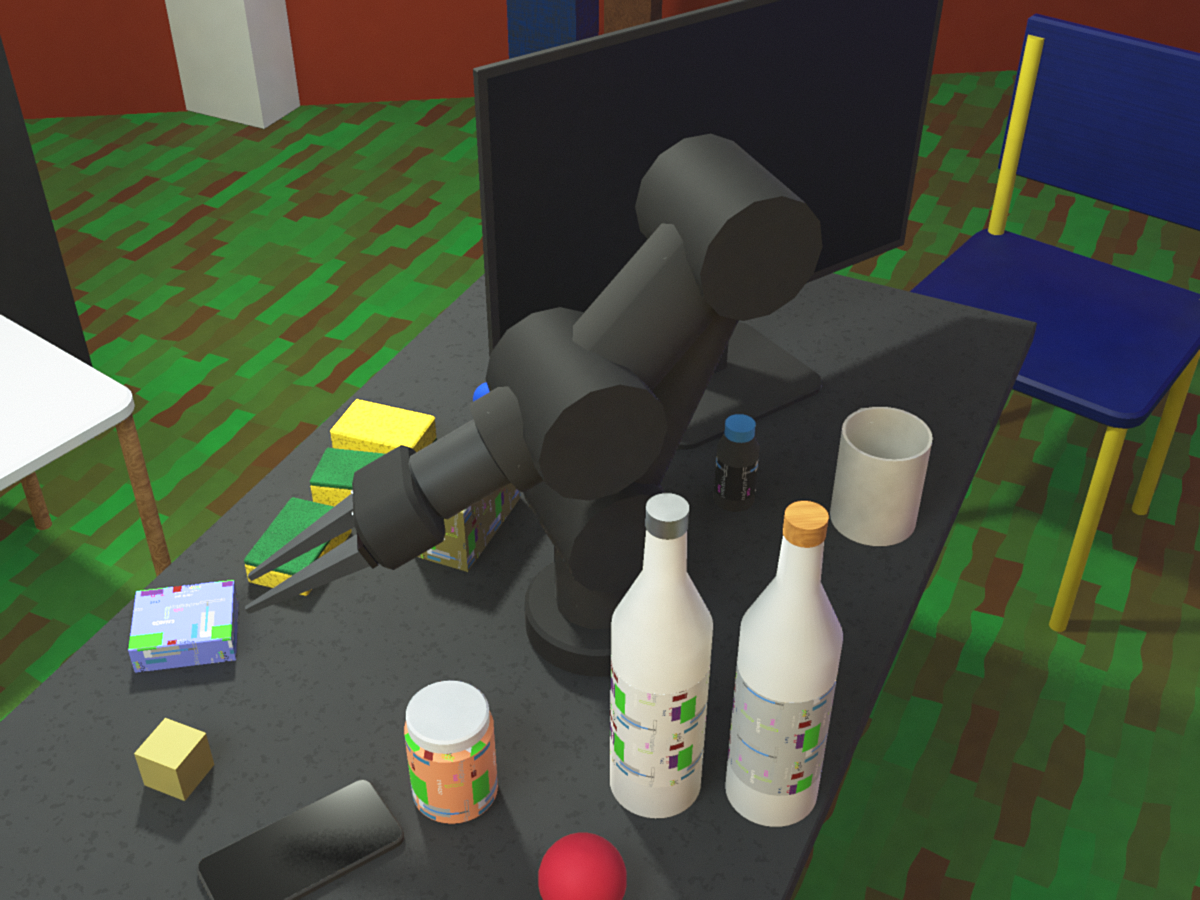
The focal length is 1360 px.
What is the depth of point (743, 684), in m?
1.02
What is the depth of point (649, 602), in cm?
98.0
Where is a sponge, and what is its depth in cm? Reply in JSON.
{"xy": [382, 428], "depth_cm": 145.2}
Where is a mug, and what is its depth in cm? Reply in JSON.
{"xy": [876, 484], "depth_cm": 131.4}
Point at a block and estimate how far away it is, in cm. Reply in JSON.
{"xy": [174, 759], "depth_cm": 109.9}
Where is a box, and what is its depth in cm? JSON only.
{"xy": [184, 626], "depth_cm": 123.1}
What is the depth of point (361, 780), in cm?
112.3
